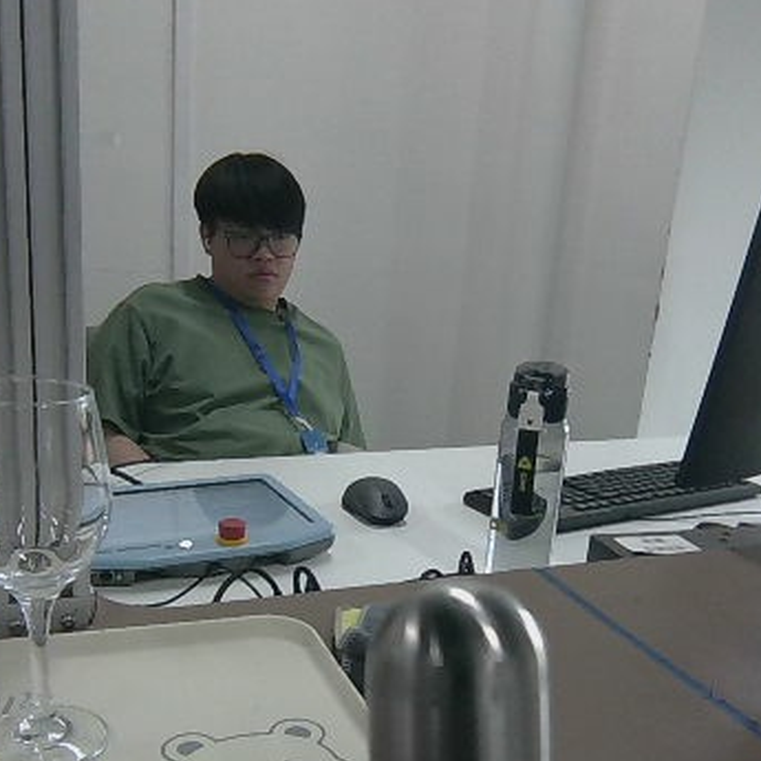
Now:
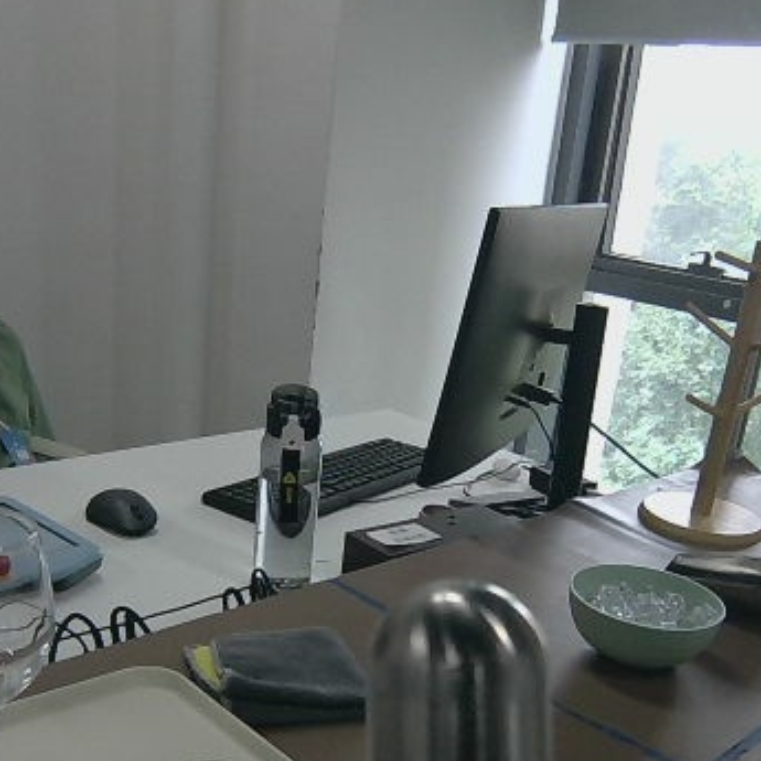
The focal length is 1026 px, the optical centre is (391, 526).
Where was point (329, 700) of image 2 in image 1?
out of view
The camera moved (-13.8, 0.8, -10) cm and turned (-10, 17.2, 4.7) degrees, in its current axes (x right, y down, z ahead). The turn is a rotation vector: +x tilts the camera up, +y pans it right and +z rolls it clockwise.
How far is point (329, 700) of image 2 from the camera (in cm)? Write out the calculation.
Match in image 1: out of view, so can't triangulate
Depth by eye ≈ 75.7 cm
